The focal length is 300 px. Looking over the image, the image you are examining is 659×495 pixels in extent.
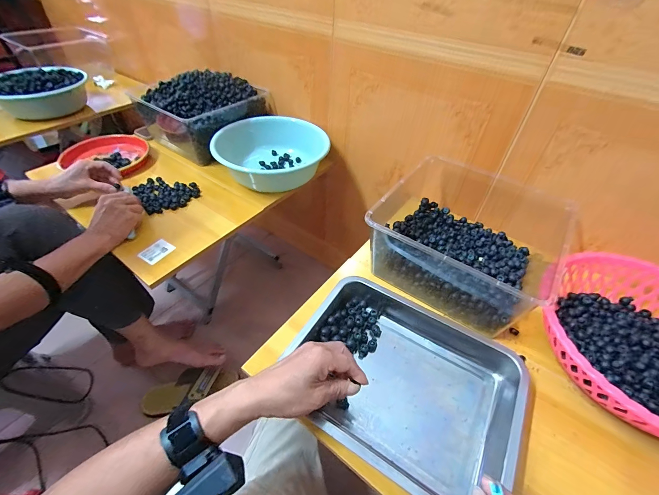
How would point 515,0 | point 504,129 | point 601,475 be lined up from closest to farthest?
point 601,475
point 515,0
point 504,129

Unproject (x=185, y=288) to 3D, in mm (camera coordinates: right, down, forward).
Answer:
(-566, 159, 1193)

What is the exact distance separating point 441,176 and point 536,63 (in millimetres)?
275

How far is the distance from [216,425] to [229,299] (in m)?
0.883

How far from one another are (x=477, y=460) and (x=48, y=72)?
5.686 ft

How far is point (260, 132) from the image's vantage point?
3.042ft

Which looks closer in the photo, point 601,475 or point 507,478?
point 507,478

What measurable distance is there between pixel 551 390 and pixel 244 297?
98.0 cm

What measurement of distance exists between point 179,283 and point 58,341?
38.8 centimetres

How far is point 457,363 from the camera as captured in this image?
1.599 ft

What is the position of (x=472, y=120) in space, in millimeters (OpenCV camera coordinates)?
(296, -264, 628)

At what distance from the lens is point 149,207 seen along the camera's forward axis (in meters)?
0.714

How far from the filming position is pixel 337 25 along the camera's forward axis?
70.1cm

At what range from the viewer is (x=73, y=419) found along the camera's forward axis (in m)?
0.820

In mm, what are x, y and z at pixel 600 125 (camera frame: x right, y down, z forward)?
(460, -207, 514)

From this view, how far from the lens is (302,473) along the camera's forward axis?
52.9cm

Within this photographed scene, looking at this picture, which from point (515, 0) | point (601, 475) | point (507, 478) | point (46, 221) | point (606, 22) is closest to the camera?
point (507, 478)

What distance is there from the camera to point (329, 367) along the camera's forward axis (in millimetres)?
353

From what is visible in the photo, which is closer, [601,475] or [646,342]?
[601,475]

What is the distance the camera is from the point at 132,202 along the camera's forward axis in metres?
0.678

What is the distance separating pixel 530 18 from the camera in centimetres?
49.8

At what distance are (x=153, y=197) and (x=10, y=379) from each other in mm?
503
